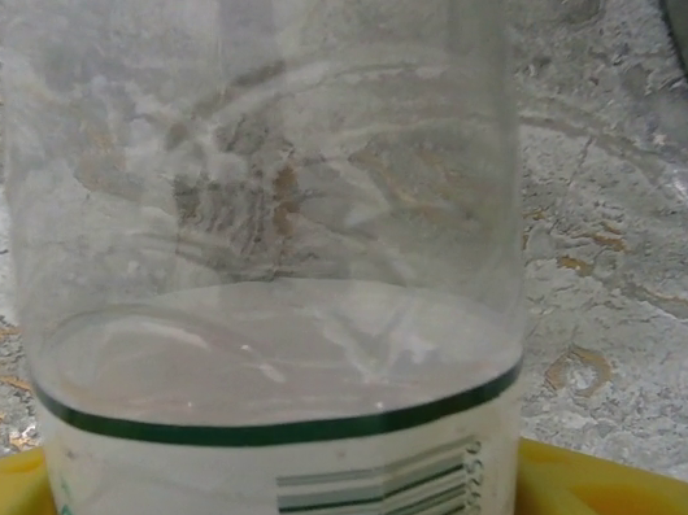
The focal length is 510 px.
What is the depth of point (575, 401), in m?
0.112
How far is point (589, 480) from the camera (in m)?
0.071
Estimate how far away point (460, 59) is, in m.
0.098
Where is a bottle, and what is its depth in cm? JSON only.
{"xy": [264, 166], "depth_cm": 10.0}
